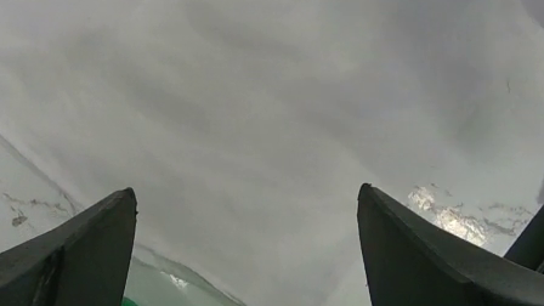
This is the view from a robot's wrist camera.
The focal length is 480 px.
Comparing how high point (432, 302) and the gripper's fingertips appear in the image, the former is lower.
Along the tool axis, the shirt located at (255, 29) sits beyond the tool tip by 0.200 meters.
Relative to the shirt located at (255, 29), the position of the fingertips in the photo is lower.
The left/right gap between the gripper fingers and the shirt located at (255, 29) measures 0.006 meters right.
